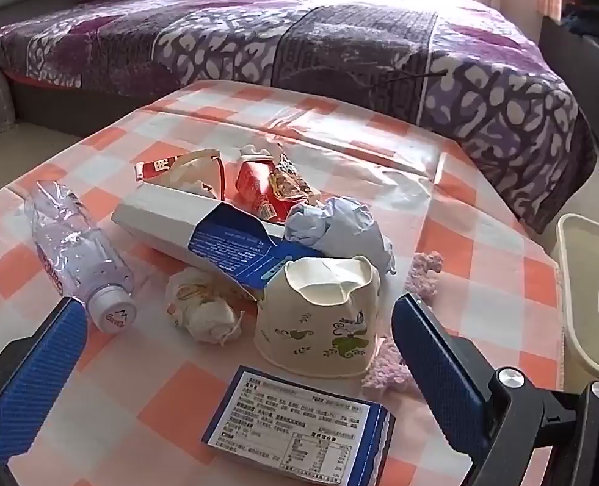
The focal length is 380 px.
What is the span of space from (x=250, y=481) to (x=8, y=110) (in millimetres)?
1485

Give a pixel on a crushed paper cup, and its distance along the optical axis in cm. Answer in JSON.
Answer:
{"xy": [321, 316], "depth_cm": 19.8}

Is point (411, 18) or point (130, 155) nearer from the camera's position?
point (130, 155)

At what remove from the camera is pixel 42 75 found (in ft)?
2.776

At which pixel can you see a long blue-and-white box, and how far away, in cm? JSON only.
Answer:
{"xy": [199, 234], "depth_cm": 22.3}

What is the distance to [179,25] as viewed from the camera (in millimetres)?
683

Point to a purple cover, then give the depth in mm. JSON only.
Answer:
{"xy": [308, 42], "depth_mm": 578}

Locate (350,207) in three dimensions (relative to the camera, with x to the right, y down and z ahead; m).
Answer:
(0.038, -0.025, 0.276)

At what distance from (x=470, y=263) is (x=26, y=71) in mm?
1276

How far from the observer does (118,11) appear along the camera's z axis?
95.5 cm

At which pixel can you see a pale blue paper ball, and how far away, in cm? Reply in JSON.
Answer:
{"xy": [339, 229], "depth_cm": 26.9}

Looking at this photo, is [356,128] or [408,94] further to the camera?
[408,94]

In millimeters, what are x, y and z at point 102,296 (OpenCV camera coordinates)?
(-129, 39, 225)

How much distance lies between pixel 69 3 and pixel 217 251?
6.509 ft

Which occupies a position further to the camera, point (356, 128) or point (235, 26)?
point (235, 26)

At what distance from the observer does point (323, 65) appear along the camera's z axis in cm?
57.5

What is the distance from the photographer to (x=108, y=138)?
1.500 feet

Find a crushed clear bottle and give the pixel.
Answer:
(77, 250)

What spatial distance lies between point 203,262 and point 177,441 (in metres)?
0.116

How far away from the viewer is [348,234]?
0.889 ft

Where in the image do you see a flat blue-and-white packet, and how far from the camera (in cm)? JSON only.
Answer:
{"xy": [300, 430], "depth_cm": 19.6}

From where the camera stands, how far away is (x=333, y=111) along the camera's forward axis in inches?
20.99

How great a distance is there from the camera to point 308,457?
18.4 centimetres
